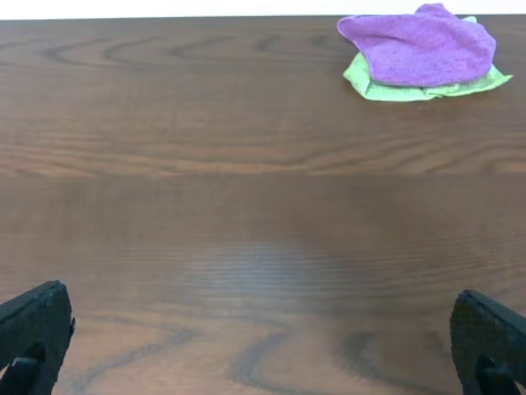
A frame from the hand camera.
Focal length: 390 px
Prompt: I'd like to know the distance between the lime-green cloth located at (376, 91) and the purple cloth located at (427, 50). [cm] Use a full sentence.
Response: Between the lime-green cloth located at (376, 91) and the purple cloth located at (427, 50), the distance is 9.2 cm.

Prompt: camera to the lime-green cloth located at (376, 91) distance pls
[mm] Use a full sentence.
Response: Looking through the camera, the lime-green cloth located at (376, 91) is about 542 mm away.

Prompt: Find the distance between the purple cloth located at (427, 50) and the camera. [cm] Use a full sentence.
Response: The purple cloth located at (427, 50) has a depth from the camera of 54.2 cm.

